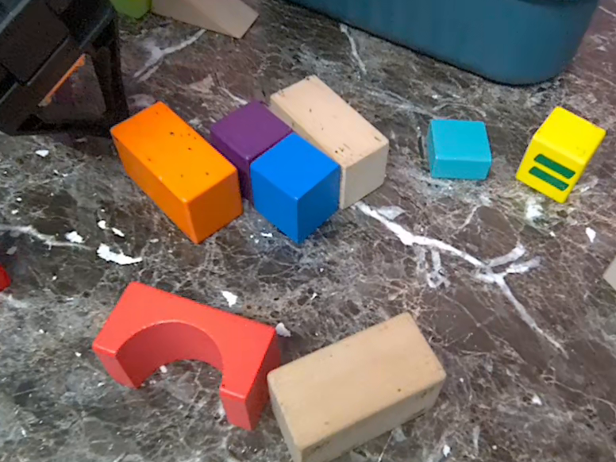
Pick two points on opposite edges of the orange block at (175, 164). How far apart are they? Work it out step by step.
True size ~ 6.6 cm
Edges: (130, 118), (230, 221)
Size in the image = sqrt((230 - 130)**2 + (221 - 118)**2) = 144 px
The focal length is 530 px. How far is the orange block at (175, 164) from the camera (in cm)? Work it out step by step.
Distance from the camera = focal length * true size / size in the image = 530 * 6.6 / 144 = 24.3 cm
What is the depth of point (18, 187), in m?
0.267
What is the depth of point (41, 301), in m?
0.234
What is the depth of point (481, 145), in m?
0.283
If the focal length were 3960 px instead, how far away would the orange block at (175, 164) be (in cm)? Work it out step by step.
Distance from the camera = focal length * true size / size in the image = 3960 * 6.6 / 144 = 181.5 cm
